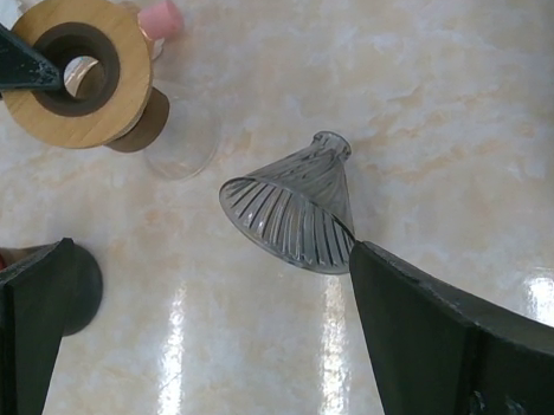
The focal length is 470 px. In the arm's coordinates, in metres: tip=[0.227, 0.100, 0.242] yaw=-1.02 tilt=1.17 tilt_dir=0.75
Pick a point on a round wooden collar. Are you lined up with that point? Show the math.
Round wooden collar: at (68, 26)
Spot straight below the gripper: (342, 284)
Offset right in the picture ≈ -0.136 m
Offset up in the picture ≈ 0.157 m
Picture right, in the arm's axes = (cos(yaw), sin(yaw)) = (cos(-1.02), sin(-1.02)) = (0.523, -0.852)
Picture up, in the arm's axes = (-sin(yaw), cos(yaw)) = (0.852, 0.523)
Move = offset right × picture right + offset up × picture up = -0.136 × (0.523, -0.852) + 0.157 × (0.852, 0.523) = (0.063, 0.198) m
Goal = tip + move = (0.227, 0.100) + (0.063, 0.198) = (0.290, 0.298) m
Distance to move = √(0.063² + 0.198²) = 0.208 m
Lined up (within 0.02 m)? 0.208 ≥ 0.02, so no
